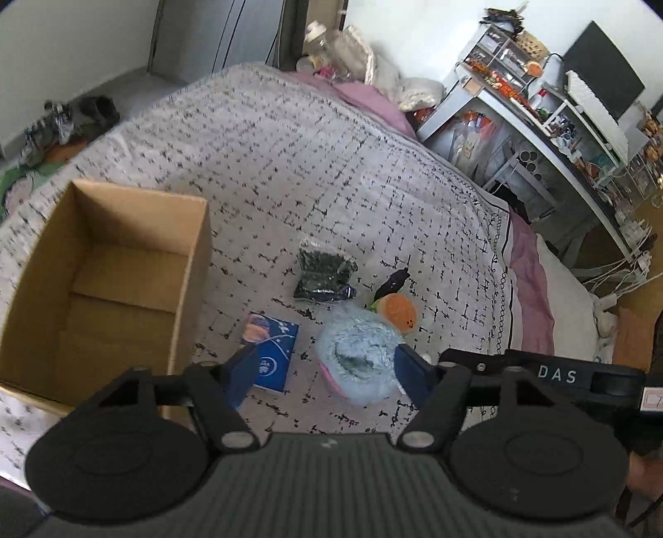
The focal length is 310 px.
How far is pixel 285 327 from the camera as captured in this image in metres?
0.297

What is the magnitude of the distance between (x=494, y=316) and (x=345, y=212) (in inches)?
12.07

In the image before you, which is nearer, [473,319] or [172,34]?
[473,319]

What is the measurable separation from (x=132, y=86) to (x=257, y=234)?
1.489 m

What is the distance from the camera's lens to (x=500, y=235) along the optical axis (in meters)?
0.633

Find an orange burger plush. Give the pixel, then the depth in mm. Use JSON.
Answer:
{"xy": [398, 311], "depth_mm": 329}

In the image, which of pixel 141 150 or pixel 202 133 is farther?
pixel 202 133

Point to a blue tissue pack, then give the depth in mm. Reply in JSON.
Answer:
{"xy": [269, 352], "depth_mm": 278}

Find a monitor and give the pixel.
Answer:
(601, 83)

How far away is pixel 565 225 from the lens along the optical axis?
1.107m

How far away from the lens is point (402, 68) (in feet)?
3.112

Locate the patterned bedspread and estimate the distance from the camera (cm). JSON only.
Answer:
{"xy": [332, 166], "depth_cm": 51.0}

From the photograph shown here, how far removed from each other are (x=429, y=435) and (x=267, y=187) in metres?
0.406

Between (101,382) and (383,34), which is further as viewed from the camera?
(383,34)

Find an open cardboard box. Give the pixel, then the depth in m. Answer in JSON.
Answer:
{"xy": [104, 290], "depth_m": 0.258}

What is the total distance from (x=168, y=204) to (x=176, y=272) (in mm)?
82

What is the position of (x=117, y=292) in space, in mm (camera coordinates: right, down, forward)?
(-217, 17, 264)

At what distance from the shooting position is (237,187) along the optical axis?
39.8 cm

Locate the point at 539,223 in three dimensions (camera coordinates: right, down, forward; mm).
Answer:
(820, -206, 985)

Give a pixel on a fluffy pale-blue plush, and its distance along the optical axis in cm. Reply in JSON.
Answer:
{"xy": [359, 360], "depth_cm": 26.2}

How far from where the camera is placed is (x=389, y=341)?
0.264 m

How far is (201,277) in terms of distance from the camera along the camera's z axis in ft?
0.888

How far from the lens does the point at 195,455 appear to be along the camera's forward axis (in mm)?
51
